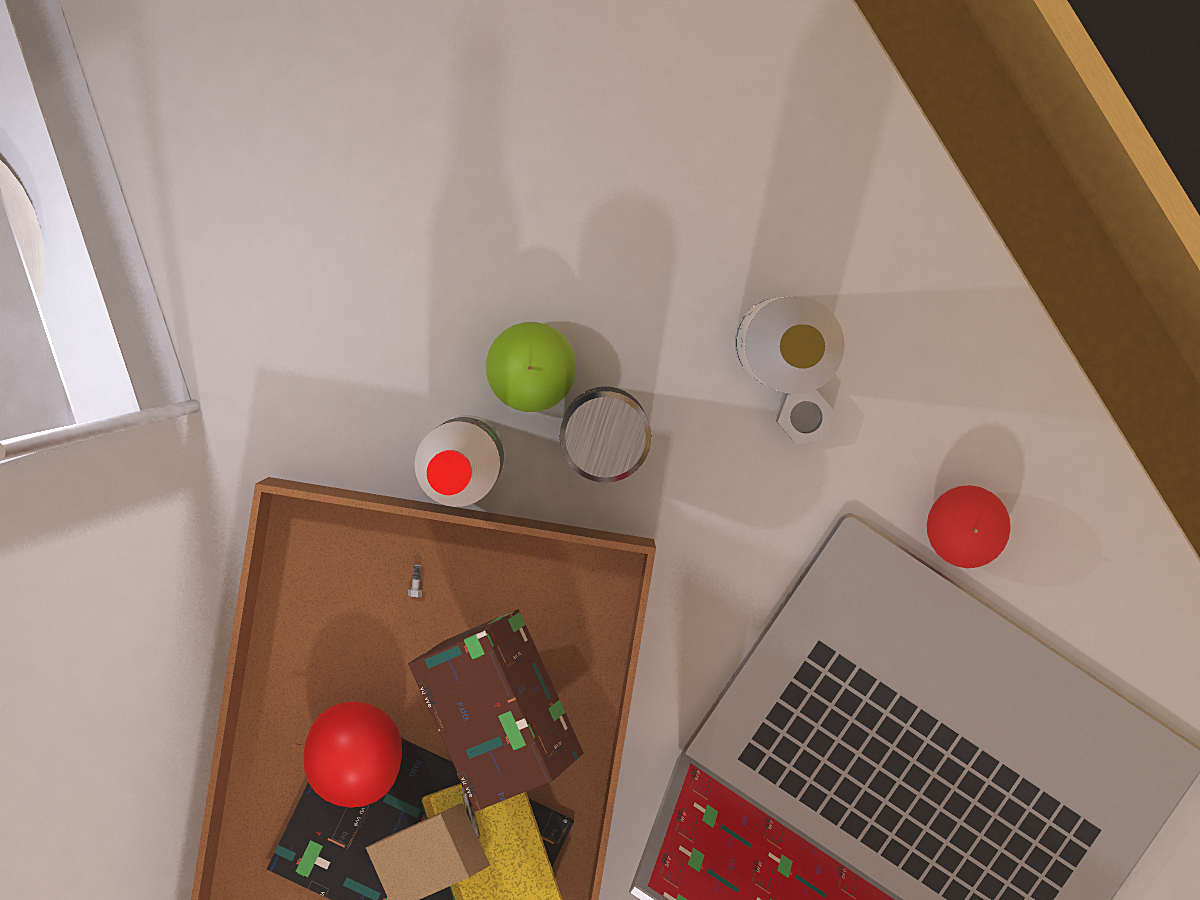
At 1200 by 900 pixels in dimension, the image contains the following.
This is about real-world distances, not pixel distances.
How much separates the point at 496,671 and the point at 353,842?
22.5 cm

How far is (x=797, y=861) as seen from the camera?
1.887 metres

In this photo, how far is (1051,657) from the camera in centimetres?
192.1

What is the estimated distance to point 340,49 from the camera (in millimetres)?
1908

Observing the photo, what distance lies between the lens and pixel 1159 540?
1.929 metres

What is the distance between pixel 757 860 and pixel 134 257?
2.147ft

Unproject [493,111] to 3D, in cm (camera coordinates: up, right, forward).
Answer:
(25.8, -8.1, 191.1)

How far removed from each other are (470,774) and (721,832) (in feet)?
0.638

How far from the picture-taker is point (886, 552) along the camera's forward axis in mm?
1917

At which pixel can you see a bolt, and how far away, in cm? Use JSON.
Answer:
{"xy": [415, 582], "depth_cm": 192.0}

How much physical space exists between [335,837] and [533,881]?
162 mm

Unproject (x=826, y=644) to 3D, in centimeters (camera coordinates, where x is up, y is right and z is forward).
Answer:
(-14.9, 17.4, 192.1)

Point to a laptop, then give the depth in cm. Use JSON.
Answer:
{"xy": [909, 754], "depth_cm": 192.5}

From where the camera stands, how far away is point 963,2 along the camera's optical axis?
1996 millimetres

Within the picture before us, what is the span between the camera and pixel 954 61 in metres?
2.176

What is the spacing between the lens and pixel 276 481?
74.71 inches
